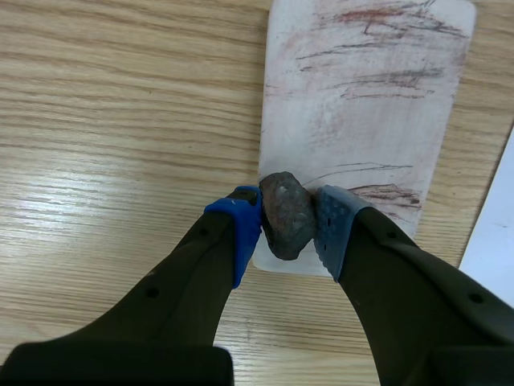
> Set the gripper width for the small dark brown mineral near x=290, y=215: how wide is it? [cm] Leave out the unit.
2.0
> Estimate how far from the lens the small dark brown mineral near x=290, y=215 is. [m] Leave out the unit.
0.116
